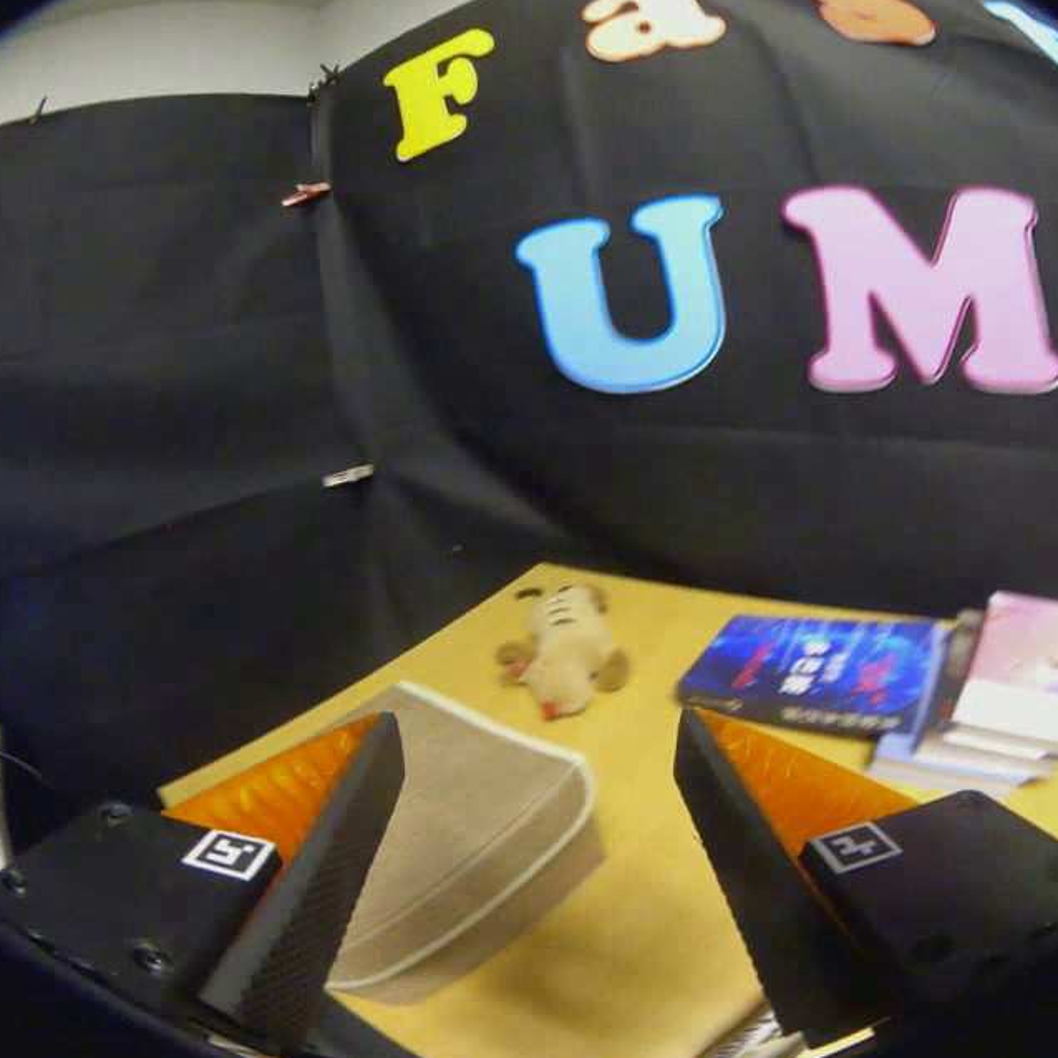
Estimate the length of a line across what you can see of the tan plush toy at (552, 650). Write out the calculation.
Actual size: about 13.2 cm
Edge pixels: (507, 666), (608, 631)
Size in the image = sqrt((608 - 507)^2 + (666 - 631)^2) = 107 px
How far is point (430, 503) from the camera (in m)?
1.145
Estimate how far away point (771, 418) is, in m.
0.717
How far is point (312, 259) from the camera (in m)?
1.037
